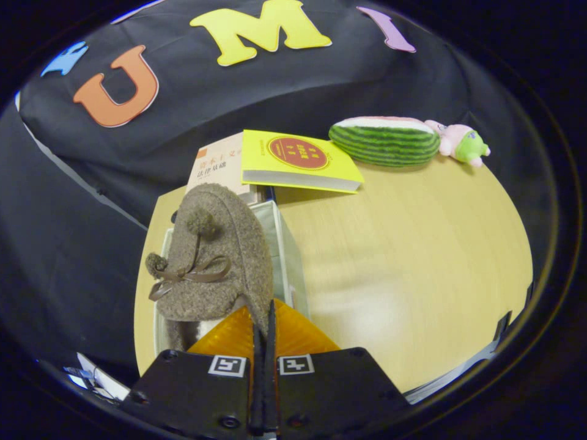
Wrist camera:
Question: Can you tell how far pixel (284, 314) is from the camera? Tell me briefly.
Answer: It's roughly 12.0 centimetres from the lens.

Question: How long would a straight line from pixel (116, 200) to the wooden table at (403, 263) be? Tell me briefly.
Answer: Somewhere around 112.6 centimetres.

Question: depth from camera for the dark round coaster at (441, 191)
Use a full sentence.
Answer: I'd need a view that shows the dark round coaster, and this one doesn't.

Question: Where in the image do you see a watermelon-slice plush, and how far from the camera (in cm)?
Answer: (384, 140), 37.0 centimetres

